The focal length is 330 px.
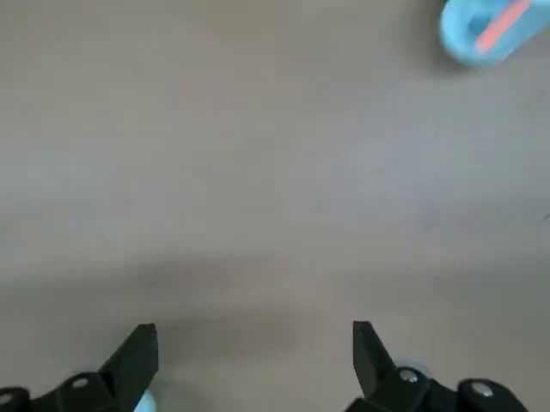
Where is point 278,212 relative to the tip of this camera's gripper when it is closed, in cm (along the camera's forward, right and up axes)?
(18.0, 1.0, 5.0)

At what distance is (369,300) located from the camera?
0.331m

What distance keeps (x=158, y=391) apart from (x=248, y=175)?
0.239 meters

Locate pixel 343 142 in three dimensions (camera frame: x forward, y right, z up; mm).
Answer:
(335, 68, 65)

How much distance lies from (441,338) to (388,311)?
5.8 centimetres

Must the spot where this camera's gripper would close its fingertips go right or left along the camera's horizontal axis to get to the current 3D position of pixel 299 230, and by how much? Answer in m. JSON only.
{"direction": "right", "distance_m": 0.032}

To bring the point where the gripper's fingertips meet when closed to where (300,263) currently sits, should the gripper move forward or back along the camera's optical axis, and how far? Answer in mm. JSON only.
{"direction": "forward", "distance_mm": 178}

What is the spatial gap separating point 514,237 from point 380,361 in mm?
300

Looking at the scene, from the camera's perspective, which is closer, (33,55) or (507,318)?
(507,318)

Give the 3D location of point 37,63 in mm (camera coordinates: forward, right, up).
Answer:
(347, -251, 152)

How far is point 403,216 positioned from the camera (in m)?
0.332

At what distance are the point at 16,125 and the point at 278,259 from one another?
0.307 m

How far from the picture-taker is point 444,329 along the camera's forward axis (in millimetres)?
328

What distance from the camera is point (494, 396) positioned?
0.283ft

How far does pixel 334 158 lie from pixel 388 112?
0.071 meters

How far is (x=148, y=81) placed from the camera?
34.3cm

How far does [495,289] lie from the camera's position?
32.7cm

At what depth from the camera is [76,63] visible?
346 mm

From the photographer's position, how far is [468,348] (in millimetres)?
326

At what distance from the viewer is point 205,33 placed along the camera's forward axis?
0.342m

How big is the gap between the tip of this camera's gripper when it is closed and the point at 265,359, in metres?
0.202

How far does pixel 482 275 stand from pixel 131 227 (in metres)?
0.356

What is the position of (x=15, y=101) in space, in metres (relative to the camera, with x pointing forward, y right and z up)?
(0.347, -0.274, 0.112)
